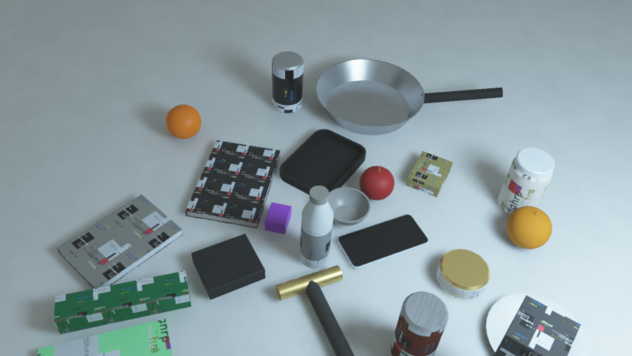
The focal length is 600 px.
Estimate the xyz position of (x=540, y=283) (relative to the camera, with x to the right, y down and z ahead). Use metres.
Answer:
(0.387, 0.181, 1.029)

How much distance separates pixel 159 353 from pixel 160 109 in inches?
23.07

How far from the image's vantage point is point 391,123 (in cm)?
130.0

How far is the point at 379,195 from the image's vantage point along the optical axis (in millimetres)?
1111

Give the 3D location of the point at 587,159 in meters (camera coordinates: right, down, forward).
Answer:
(0.571, -0.038, 1.255)

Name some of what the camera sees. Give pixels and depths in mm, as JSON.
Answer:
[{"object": "box", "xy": [429, 174], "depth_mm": 1165}, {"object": "phone", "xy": [381, 241], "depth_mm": 1065}, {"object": "bowl", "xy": [348, 205], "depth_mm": 1127}, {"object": "can", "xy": [463, 273], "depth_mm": 993}]

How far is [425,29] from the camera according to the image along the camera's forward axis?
1580 millimetres

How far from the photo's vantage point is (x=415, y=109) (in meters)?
1.305

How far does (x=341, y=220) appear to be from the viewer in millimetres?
1102

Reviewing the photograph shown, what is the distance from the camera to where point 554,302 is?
0.984 meters

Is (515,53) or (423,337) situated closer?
(423,337)

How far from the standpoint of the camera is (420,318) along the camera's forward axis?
2.720 ft

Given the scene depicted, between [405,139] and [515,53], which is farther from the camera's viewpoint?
[515,53]

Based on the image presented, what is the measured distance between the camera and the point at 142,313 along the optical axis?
0.939 metres

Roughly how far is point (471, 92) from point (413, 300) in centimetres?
60.4

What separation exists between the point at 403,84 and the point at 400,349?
682mm

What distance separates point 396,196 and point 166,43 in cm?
71.6

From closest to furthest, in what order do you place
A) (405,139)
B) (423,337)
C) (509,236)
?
1. (423,337)
2. (509,236)
3. (405,139)
